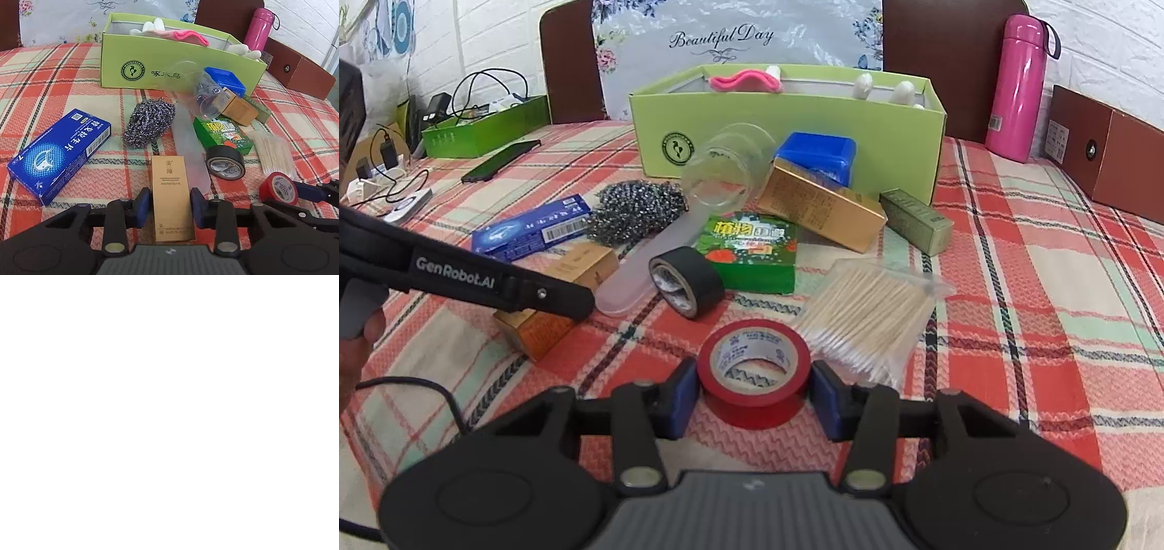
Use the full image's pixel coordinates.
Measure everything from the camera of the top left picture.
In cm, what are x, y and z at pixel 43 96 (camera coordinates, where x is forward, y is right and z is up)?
(23.6, -18.6, 6.3)

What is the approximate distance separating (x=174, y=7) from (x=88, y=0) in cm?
22.5

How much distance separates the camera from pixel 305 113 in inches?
16.27

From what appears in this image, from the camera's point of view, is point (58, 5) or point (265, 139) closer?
point (265, 139)

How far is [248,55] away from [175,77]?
13.4 cm

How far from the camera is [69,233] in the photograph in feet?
0.204

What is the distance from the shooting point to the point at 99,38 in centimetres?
43.7

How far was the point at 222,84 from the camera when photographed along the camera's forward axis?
25.3 centimetres

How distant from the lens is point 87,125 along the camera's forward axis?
0.191 metres

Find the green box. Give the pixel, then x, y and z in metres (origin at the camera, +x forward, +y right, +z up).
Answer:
(178, 67), at (0.275, 0.014, 0.106)

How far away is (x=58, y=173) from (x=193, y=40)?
0.240 m

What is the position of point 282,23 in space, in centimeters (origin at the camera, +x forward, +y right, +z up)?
(50.8, 40.1, 41.5)

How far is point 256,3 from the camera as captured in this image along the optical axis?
1.417ft

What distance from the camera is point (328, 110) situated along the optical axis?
512 mm

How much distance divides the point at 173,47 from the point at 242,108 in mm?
129

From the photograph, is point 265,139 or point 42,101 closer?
point 42,101

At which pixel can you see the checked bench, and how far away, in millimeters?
(32, 95), 232 millimeters

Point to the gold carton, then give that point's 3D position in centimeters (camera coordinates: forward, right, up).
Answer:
(172,198), at (13.3, 0.2, -4.4)

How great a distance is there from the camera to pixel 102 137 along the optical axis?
7.54 inches

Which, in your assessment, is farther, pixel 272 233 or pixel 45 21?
pixel 45 21
